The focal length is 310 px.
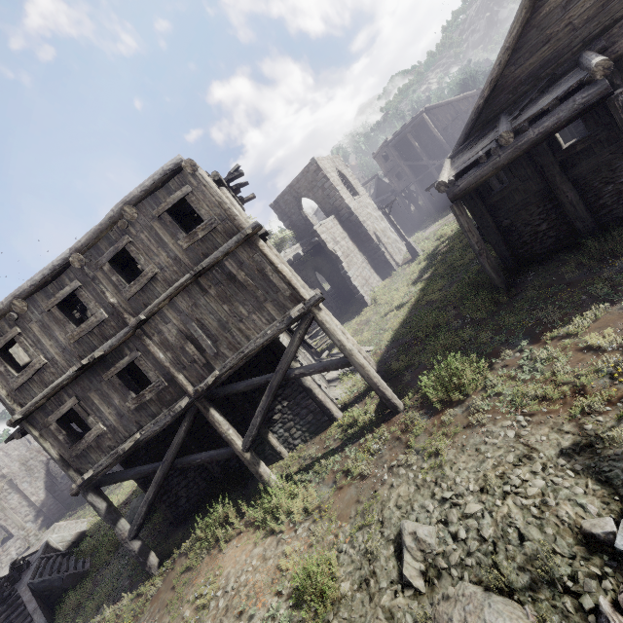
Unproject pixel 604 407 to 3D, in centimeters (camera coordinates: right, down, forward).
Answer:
(536, 175, 569)

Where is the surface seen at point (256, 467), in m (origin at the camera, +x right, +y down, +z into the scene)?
(-1.75, 4.98, 9.93)

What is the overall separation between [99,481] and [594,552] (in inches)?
485

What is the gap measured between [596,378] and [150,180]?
1211 centimetres

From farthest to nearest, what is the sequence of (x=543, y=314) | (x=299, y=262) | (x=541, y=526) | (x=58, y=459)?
1. (x=299, y=262)
2. (x=58, y=459)
3. (x=543, y=314)
4. (x=541, y=526)

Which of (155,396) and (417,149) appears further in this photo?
(417,149)

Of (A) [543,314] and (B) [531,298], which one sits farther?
(B) [531,298]

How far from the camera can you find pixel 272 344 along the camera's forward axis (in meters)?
11.9

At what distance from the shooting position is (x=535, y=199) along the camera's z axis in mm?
11430

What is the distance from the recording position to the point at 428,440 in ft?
25.9

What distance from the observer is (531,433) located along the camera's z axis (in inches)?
247

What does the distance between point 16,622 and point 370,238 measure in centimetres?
2829

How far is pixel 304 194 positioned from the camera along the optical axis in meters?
26.6

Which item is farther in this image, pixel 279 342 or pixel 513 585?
pixel 279 342

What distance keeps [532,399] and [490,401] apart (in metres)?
1.00

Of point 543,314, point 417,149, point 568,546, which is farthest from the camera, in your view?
point 417,149

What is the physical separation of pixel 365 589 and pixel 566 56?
15043mm

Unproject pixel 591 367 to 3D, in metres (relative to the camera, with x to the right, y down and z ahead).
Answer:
(5.83, 1.17, 6.49)

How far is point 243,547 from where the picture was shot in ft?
28.2

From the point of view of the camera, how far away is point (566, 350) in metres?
7.48

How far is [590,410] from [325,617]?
6.29 meters

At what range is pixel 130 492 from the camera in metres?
22.4

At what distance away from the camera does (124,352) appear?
31.7 ft
